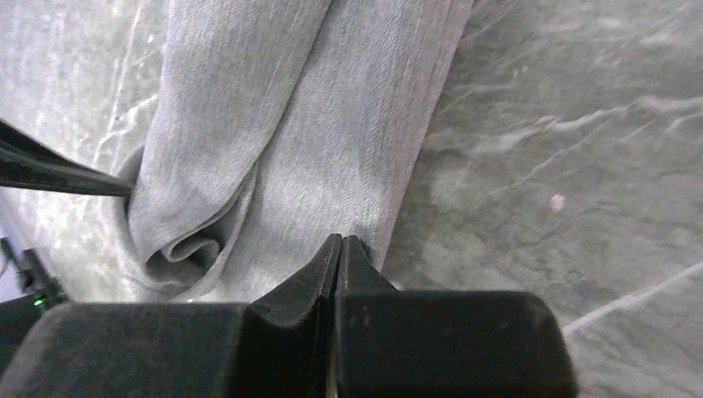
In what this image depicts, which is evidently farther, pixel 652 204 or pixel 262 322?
pixel 652 204

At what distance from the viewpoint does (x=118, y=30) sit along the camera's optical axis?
266 millimetres

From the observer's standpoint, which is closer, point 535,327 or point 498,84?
point 535,327

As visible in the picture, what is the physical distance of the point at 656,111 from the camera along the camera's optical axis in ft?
0.315

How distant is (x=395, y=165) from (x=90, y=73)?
30.9 centimetres

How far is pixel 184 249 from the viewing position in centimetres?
18.9

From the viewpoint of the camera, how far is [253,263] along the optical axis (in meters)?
0.194

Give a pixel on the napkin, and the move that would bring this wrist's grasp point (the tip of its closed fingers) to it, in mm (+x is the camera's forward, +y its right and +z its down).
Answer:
(315, 108), offset (9, -13, -58)

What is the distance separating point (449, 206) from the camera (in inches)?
5.26

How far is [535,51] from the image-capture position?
111mm

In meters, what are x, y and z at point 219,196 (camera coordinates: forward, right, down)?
(0.184, -0.071, -0.001)

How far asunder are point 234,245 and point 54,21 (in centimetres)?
32.1

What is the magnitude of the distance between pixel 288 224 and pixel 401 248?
60 mm

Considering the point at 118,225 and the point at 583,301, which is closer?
the point at 583,301

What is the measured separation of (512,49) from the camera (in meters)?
0.115

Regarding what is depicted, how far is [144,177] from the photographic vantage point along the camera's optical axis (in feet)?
0.645

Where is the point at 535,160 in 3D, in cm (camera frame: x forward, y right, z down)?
(11.5, 5.7, -1.2)

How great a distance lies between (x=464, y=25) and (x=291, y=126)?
0.282ft
